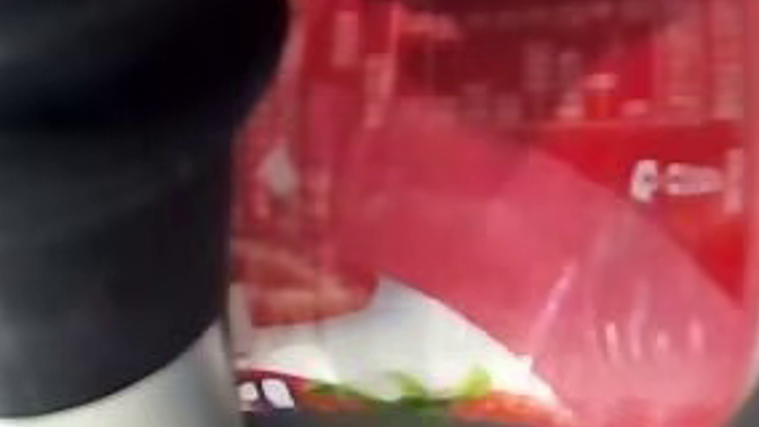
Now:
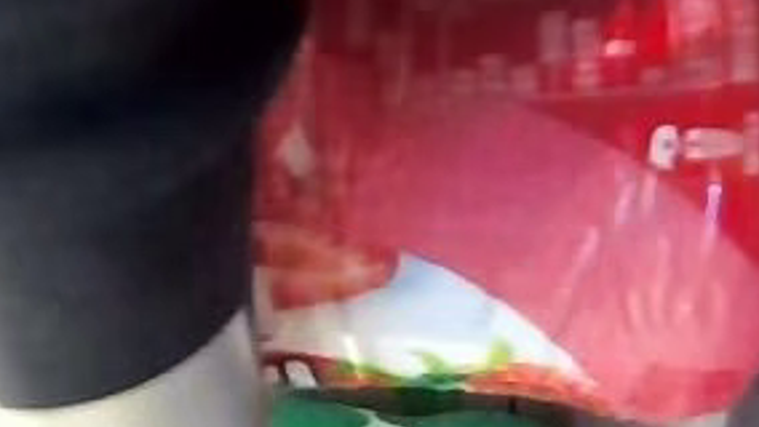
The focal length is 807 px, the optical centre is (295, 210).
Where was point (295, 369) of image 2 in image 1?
on the gripper
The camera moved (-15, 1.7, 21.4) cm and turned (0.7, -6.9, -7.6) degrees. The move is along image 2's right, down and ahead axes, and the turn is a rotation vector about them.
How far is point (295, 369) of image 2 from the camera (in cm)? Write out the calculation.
Match in image 1: it moves with the camera, so can't triangulate
Depth by eye: about 9.8 cm
